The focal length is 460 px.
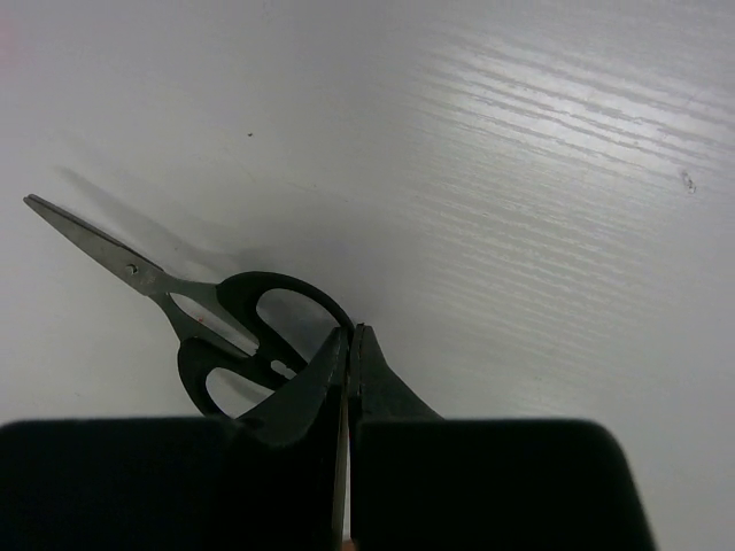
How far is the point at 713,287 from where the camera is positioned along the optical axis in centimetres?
14.7

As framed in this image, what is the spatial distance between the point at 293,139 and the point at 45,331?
0.119 metres

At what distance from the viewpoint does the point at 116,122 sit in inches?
5.98

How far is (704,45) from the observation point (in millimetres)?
134

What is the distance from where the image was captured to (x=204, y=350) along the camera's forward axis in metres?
0.154

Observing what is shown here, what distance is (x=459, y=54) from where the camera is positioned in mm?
139

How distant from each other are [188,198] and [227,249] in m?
0.022

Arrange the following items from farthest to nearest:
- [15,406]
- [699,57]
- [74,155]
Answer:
[15,406], [74,155], [699,57]

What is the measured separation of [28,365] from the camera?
17.3 cm

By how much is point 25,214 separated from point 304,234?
0.102 m

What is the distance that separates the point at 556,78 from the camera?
0.139 metres

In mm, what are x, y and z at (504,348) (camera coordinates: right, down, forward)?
(47, 24, 156)

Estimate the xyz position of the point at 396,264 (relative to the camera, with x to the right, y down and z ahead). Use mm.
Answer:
(9, -5, 154)

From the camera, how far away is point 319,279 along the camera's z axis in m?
0.157

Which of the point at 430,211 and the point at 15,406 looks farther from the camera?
the point at 15,406

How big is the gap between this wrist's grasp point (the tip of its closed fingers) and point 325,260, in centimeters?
2.8

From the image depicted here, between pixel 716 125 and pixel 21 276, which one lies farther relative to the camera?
pixel 21 276

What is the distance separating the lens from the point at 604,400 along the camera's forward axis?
0.157 metres

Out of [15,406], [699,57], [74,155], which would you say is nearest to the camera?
[699,57]

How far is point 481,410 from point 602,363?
4.4 cm

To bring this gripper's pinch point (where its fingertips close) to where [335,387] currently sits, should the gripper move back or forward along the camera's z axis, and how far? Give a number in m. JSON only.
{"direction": "back", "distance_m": 0.055}

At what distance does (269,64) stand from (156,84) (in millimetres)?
39

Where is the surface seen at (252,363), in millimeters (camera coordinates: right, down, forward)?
(-40, 29, 154)

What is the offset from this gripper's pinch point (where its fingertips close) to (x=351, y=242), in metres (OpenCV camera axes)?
(-0.001, -0.031, 0.004)

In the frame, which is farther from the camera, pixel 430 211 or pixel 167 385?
pixel 167 385

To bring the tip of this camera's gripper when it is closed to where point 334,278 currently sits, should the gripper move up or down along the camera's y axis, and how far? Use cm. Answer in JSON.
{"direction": "up", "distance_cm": 1.9}

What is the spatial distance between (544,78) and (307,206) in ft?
0.278
